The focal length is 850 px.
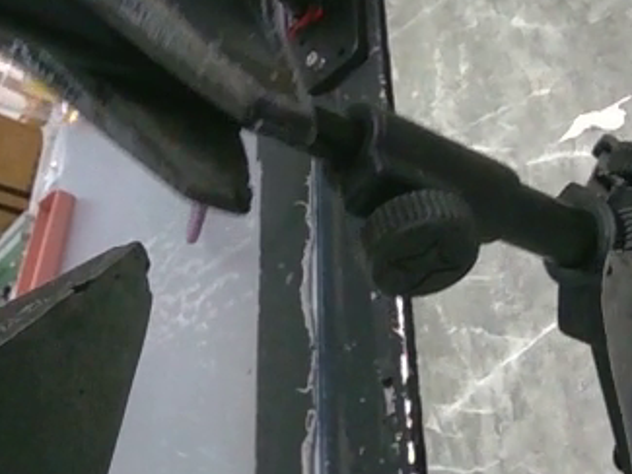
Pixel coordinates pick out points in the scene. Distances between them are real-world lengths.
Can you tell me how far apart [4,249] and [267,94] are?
2.868 feet

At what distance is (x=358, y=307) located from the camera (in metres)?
0.449

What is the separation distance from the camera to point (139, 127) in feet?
0.452

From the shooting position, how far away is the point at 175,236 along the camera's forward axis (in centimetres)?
65.6

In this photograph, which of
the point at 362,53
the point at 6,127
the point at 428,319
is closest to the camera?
the point at 428,319

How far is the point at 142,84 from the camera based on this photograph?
13.8cm

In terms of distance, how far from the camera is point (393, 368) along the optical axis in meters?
0.412

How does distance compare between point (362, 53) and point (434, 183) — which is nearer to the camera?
point (434, 183)

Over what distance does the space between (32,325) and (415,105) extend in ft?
1.257

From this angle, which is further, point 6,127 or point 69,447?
point 6,127

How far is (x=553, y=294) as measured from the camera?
1.138 ft

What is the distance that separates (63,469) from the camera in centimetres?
11.7

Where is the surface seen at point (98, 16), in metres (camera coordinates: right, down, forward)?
(-0.034, -0.035, 0.136)

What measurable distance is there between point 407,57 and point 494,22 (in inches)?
2.71

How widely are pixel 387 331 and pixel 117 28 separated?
1.017ft

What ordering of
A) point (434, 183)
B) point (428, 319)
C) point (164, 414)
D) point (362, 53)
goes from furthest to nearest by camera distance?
1. point (164, 414)
2. point (362, 53)
3. point (428, 319)
4. point (434, 183)

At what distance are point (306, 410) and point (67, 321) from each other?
1.126ft

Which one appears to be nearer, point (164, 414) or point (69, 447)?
point (69, 447)

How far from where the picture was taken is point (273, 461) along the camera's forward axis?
459 mm

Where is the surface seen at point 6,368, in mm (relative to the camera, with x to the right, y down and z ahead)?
(-35, 15, 101)

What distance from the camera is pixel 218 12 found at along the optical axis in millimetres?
150

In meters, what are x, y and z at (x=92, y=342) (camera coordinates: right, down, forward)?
(-0.031, 0.015, 0.126)

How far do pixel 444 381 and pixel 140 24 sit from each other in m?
0.284
